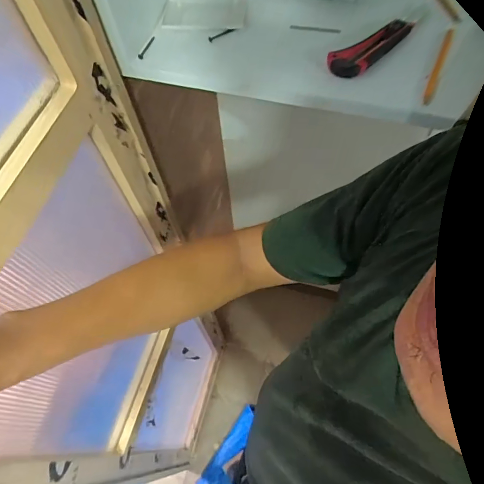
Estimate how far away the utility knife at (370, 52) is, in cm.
47.0
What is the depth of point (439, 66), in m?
0.449
